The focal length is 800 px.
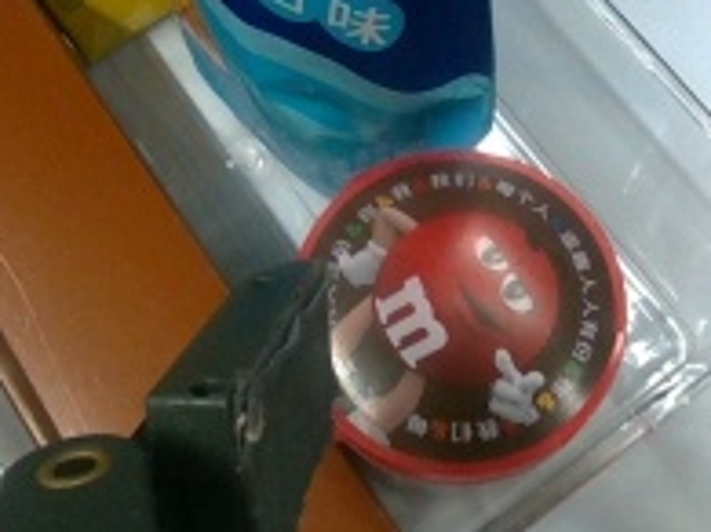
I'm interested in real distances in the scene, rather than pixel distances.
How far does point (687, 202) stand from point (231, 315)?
0.191 m

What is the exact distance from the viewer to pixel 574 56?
25.6 centimetres

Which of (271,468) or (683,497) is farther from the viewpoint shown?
(683,497)

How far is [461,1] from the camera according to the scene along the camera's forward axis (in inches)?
5.27

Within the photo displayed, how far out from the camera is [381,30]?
5.60 inches

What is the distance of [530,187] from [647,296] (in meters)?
0.091

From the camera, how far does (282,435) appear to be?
0.081 metres

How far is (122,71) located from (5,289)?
109 millimetres

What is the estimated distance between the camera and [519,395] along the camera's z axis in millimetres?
148

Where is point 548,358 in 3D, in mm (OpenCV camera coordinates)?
(37, 18, 149)

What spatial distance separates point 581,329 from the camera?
0.493 ft

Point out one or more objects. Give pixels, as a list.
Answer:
- clear tray (709,213)

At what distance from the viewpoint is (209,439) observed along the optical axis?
0.071 meters

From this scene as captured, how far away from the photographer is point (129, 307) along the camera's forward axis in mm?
172

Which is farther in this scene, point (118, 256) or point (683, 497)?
point (683, 497)

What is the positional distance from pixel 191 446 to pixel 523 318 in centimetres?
9.3

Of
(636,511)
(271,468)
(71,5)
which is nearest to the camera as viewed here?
(271,468)

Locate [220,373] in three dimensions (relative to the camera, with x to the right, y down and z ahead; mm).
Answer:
(-12, 10, 75)
